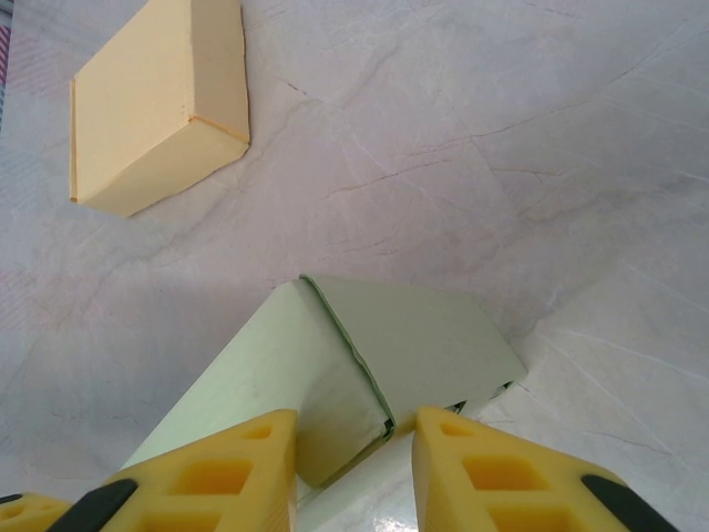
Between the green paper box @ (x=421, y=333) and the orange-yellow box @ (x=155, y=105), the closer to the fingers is the green paper box.
